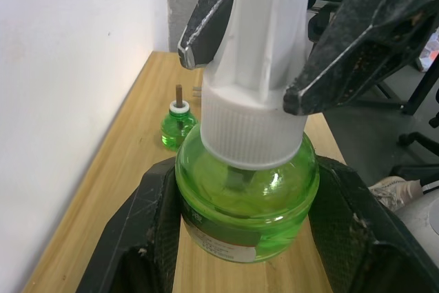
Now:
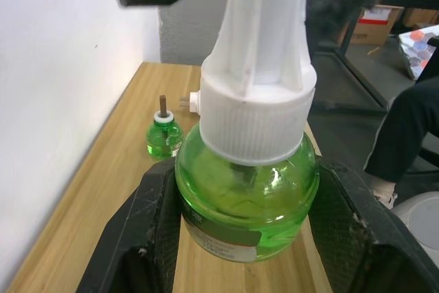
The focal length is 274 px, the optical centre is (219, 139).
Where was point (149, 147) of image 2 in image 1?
[164, 137]
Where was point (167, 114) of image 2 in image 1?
[183, 104]
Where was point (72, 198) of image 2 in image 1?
[88, 189]
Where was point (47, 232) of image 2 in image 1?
[65, 223]
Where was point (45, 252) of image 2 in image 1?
[64, 243]
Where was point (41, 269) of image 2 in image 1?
[60, 259]
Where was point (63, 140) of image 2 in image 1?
[78, 131]
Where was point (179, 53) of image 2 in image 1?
hidden
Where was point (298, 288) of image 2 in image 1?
[320, 281]
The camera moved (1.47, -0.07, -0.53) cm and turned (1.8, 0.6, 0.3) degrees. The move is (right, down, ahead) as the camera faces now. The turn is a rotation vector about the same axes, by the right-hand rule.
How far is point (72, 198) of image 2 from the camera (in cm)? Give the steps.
Same point in image 1: (88, 189)
Lens distortion: small
Corrected for the turn = (88, 189) rotated by (-1.8, -0.6, -0.3) degrees = (84, 199)
Shift in x = 84 − 72 = 12 px
Pixels from centre = 84 − 219 = -135 px
Depth = (focal length × move right − pixels from centre × move ahead) / shift = (274 × 1.47 − (-135) × (-0.53)) / 12 = (402.78 − 71.55) / 12 = 331.23 / 12 = 27.6 cm
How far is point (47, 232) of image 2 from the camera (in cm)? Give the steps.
Same point in image 1: (65, 223)
Lens distortion: small
Corrected for the turn = (65, 223) rotated by (-1.8, -0.6, -0.3) degrees = (60, 234)
Shift in x = 60 − 47 = 13 px
Pixels from centre = 60 − 219 = -159 px
Depth = (focal length × move right − pixels from centre × move ahead) / shift = (274 × 1.47 − (-159) × (-0.53)) / 13 = (402.78 − 84.27) / 13 = 318.51 / 13 = 24.5 cm
